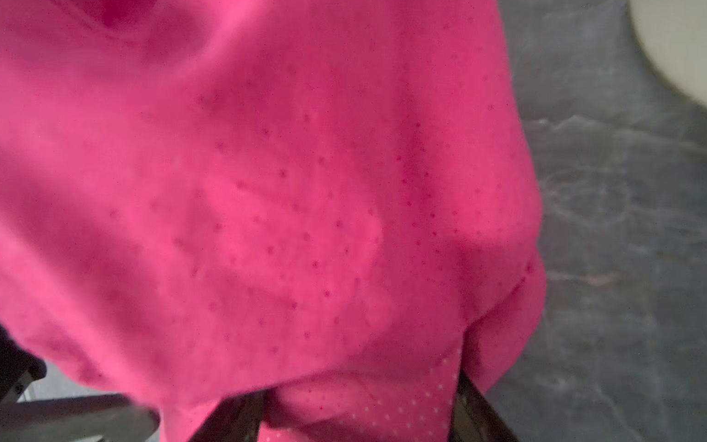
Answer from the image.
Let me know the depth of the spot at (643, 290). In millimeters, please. That's 81 millimeters.
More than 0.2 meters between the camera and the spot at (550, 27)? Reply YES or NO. NO
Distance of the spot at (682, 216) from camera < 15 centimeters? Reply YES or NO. YES
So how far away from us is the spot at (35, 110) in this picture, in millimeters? That's 46 millimeters.
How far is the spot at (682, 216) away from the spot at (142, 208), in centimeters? 12 centimeters or so.
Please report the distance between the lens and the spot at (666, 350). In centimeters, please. Its depth is about 8 centimeters.
